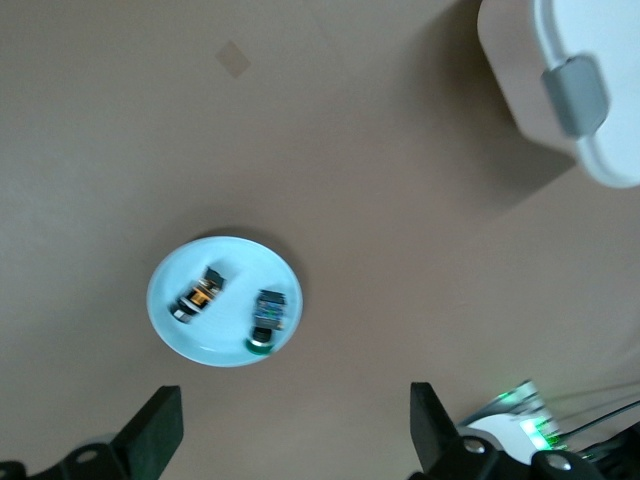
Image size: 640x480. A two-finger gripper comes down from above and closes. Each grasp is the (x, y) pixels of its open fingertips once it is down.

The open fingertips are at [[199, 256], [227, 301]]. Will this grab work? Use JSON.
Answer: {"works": true}

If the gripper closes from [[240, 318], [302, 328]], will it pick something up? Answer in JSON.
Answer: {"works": true}

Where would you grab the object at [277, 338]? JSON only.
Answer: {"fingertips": [[167, 293], [220, 300]]}

